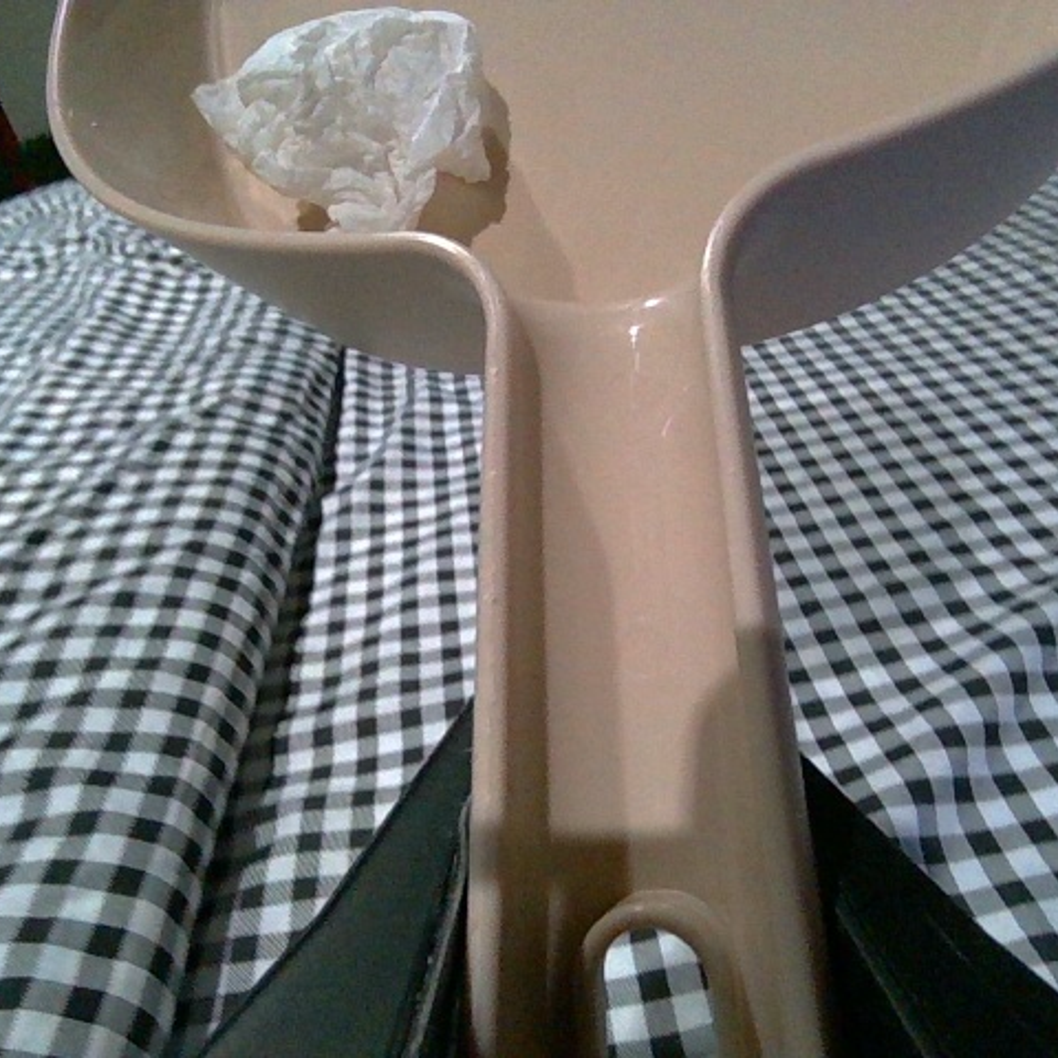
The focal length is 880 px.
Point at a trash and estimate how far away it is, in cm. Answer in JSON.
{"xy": [355, 113], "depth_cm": 18.5}
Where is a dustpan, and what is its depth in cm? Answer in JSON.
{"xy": [622, 552], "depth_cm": 10.1}
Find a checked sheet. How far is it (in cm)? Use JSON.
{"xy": [73, 640], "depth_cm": 37.9}
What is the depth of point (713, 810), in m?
0.081
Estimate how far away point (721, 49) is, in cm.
18.3
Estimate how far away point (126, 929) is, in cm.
28.4
